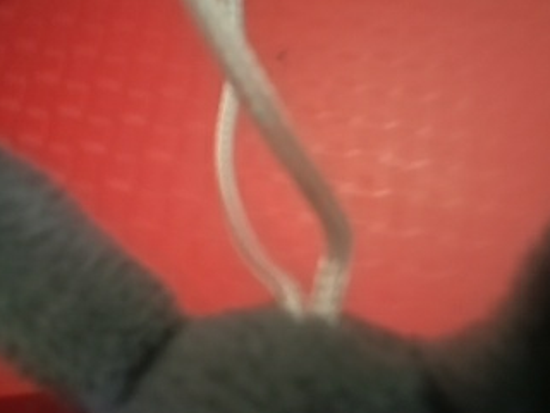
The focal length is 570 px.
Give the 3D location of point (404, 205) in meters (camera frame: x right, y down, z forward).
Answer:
(0.033, 0.000, 0.142)

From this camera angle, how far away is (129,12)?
152 millimetres

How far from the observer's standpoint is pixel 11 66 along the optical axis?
0.496 ft

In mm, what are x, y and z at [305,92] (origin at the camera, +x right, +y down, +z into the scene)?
(8, -30, 146)

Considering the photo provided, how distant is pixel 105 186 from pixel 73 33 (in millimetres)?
42

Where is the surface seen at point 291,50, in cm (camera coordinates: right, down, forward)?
(0.4, -4.1, 14.8)

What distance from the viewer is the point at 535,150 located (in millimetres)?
142

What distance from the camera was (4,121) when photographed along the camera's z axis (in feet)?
0.491

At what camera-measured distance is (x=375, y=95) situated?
0.145 meters

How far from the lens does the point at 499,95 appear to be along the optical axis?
0.473 feet

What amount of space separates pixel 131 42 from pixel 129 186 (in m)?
0.038

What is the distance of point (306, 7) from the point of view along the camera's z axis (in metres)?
0.149

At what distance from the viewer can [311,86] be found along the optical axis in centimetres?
14.6

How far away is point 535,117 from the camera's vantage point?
5.63 inches

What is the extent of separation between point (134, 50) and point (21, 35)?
0.031 meters

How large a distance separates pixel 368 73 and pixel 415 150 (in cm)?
2.4

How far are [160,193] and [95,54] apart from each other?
0.041 meters
